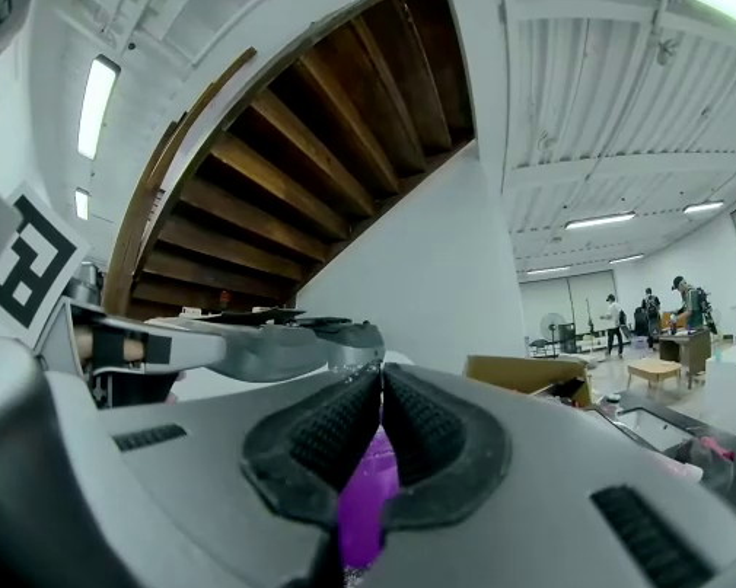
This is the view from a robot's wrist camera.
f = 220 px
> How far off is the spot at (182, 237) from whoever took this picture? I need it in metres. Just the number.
1.005
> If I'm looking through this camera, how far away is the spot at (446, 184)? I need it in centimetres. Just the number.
148.8
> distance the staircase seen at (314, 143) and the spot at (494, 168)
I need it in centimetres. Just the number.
153.6
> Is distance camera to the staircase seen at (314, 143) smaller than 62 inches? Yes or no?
Yes.
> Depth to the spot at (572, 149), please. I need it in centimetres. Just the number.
135.4
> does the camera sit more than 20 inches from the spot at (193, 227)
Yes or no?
Yes.
